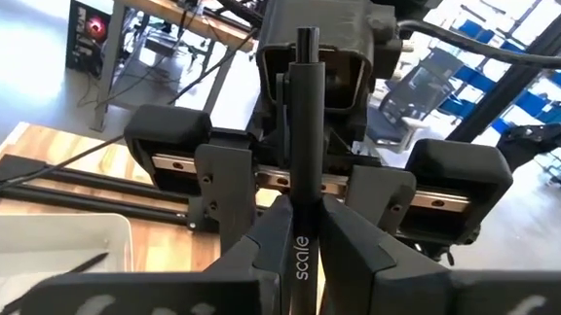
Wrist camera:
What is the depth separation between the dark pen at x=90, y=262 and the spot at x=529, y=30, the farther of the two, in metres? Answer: 3.338 m
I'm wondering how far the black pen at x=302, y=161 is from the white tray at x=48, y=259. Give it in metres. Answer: 0.517 m
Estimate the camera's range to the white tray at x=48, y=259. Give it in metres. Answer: 0.449 m
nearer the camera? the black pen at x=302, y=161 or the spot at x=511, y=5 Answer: The black pen at x=302, y=161
